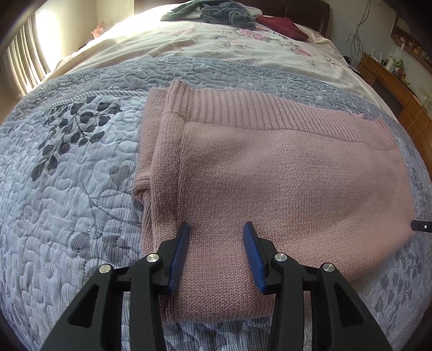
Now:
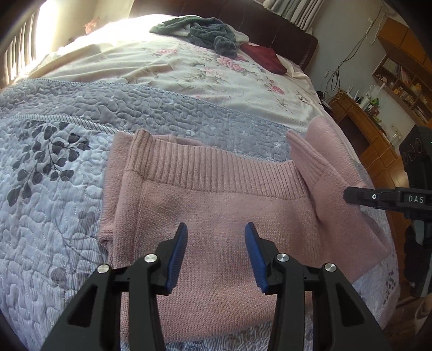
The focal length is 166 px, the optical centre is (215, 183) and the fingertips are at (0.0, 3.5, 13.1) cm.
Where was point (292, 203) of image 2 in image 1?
[352, 145]
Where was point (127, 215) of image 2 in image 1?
[167, 155]
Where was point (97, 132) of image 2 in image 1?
[128, 97]
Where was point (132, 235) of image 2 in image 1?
[175, 179]
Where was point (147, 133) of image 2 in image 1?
[183, 83]
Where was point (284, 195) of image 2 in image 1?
[341, 136]
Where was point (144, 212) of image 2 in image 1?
[188, 149]
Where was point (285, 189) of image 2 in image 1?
[341, 131]
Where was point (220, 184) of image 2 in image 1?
[275, 122]
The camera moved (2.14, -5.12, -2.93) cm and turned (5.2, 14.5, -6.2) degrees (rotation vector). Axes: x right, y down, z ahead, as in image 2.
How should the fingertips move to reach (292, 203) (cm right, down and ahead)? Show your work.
In image 1: (352, 145)
Lens distortion: too large to triangulate
Estimated depth ≈ 23.9 cm
Right of the camera ≈ 12.1 cm
Down from the camera ≈ 3.1 cm
Offset = (right, down, depth) - fingertips = (12.1, 3.1, 23.9) - (0.0, 3.5, 13.1) = (12.1, -0.4, 10.8) cm
If I closed now, would that point be between the fingertips? no
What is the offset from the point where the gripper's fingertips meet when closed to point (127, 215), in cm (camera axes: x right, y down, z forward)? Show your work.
In image 1: (167, 155)
Lens distortion: too large to triangulate
Estimated depth ≈ 14.9 cm
Right of the camera ≈ -9.0 cm
Down from the camera ≈ 3.2 cm
Offset = (right, down, depth) - fingertips = (-9.0, 3.2, 14.9) - (0.0, 3.5, 13.1) = (-9.0, -0.3, 1.8) cm
If I closed now, would that point be between the fingertips? no
